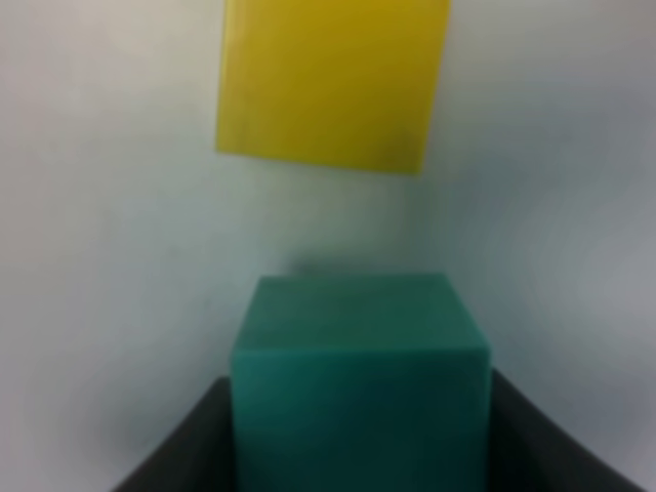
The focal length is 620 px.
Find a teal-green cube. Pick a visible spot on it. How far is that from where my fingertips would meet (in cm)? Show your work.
Where the fingertips would meet: pixel (343, 402), depth ≈ 12.0 cm
Teal-green cube: pixel (363, 373), depth ≈ 9.9 cm
Forward = object depth - fingertip depth = 9.9 - 12.0 = -2.1 cm
Right of the fingertips ≈ 0.3 cm
Down from the fingertips ≈ -1.0 cm
Distance = sqrt(forward^2 + right^2 + down^2) = sqrt((-2.1)^2 + 0.3^2 + (-1.0)^2) = 2.3 cm
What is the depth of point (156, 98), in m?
0.14
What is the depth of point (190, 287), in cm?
15.4
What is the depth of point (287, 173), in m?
0.15
